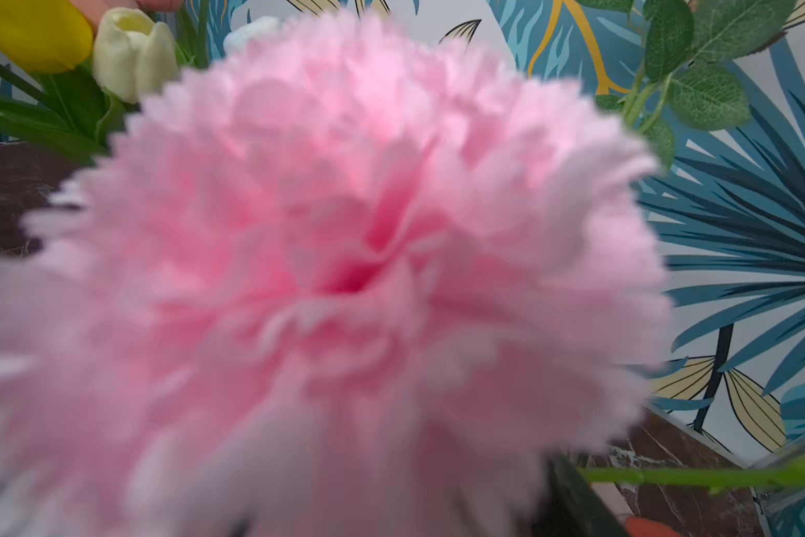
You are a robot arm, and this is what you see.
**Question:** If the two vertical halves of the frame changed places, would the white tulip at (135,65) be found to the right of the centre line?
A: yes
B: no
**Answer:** A

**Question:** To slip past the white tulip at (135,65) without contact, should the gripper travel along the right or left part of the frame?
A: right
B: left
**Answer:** A

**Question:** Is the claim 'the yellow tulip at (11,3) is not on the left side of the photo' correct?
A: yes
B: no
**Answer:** B

